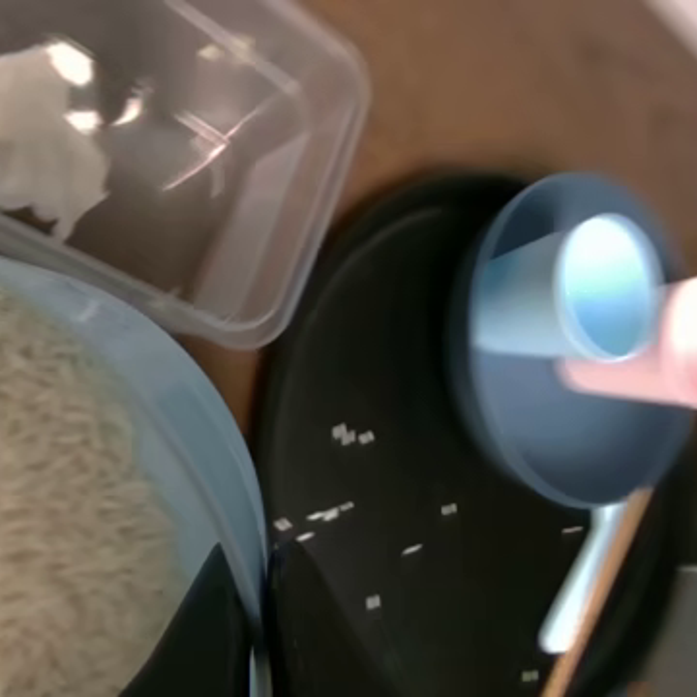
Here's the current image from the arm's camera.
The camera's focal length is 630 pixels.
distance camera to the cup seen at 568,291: 12 inches.
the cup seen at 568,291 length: 4 inches.
